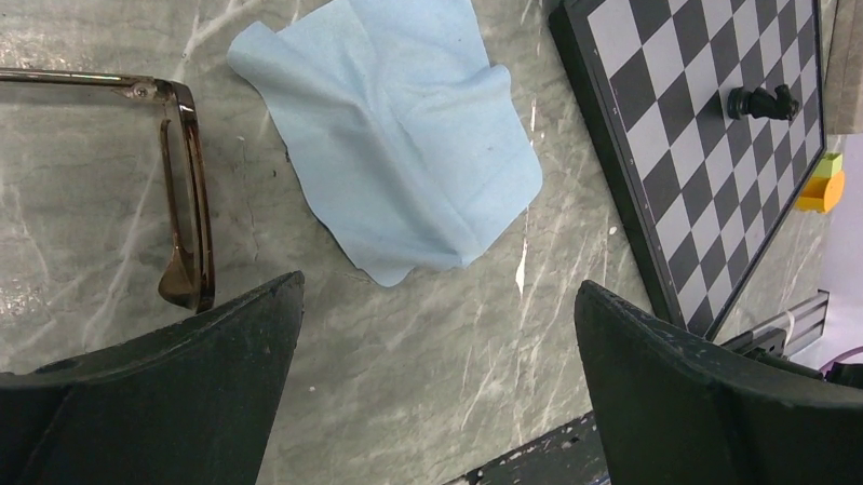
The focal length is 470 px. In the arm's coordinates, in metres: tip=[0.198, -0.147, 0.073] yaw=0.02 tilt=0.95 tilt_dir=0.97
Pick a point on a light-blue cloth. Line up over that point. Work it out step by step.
Light-blue cloth: at (376, 81)
Going straight down, the gripper lands at: (354, 254)
Offset right in the picture ≈ 0.012 m
Offset up in the picture ≈ 0.071 m
Picture right, in the arm's axes = (cos(yaw), sin(yaw)) = (cos(0.02), sin(0.02)) = (1.000, 0.020)
Picture up, in the arm's axes = (-sin(yaw), cos(yaw)) = (-0.020, 1.000)
Move = offset right * picture right + offset up * picture up = 0.012 * (1.000, 0.020) + 0.071 * (-0.020, 1.000) = (0.011, 0.071) m
Goal = tip + move = (0.198, -0.147) + (0.011, 0.071) = (0.209, -0.076) m
Distance to move = sqrt(0.011^2 + 0.071^2) = 0.072 m
Lined up before the move (within 0.02 m)? 0.072 >= 0.02, so no
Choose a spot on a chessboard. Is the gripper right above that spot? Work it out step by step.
Chessboard: at (672, 36)
Going straight down, the gripper lands at: (354, 254)
Offset right in the picture ≈ 0.202 m
Offset up in the picture ≈ 0.114 m
Picture right, in the arm's axes = (cos(yaw), sin(yaw)) = (cos(0.02), sin(0.02)) = (1.000, 0.020)
Picture up, in the arm's axes = (-sin(yaw), cos(yaw)) = (-0.020, 1.000)
Move = offset right * picture right + offset up * picture up = 0.202 * (1.000, 0.020) + 0.114 * (-0.020, 1.000) = (0.200, 0.118) m
Goal = tip + move = (0.198, -0.147) + (0.200, 0.118) = (0.398, -0.029) m
Distance to move = sqrt(0.200^2 + 0.118^2) = 0.232 m
Lined up (within 0.02 m)? 0.232 >= 0.02, so no
